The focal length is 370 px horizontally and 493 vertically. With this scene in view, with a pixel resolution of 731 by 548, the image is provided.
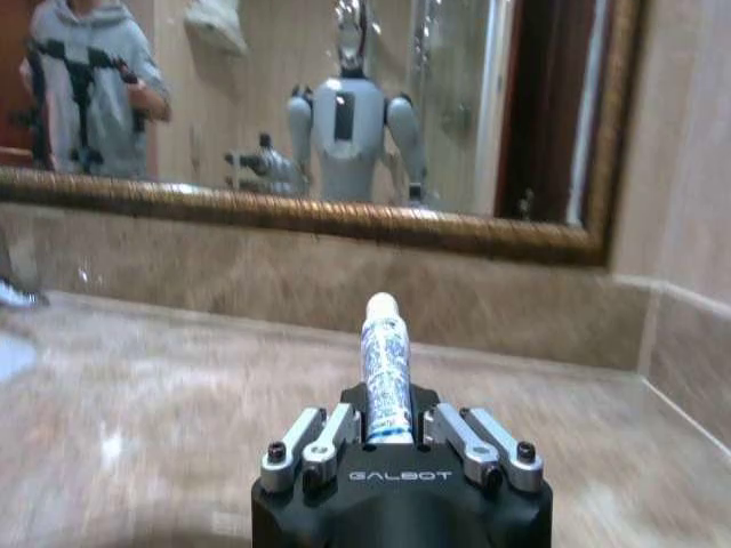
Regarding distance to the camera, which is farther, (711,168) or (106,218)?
(106,218)

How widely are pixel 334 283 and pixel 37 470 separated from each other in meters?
0.42

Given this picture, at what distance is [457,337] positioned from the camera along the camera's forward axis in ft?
2.11

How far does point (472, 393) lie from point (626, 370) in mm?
313

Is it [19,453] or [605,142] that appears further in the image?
[605,142]

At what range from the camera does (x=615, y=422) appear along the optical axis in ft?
1.60

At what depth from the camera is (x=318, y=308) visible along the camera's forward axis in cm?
66.6

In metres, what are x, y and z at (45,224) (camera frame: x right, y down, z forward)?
(-0.613, -0.080, 0.700)

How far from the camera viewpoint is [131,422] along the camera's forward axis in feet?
1.32

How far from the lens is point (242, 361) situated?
54.6cm

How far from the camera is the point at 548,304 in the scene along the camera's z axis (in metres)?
0.62

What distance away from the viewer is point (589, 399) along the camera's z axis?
537 millimetres

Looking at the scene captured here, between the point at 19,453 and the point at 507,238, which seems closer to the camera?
the point at 19,453

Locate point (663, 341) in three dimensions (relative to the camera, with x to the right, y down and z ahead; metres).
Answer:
(0.471, 0.073, 0.586)

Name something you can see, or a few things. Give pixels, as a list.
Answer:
- tube (385,367)

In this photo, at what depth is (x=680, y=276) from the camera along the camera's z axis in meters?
0.57

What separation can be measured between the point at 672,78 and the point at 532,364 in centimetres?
39.6

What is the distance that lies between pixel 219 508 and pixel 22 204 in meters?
0.71
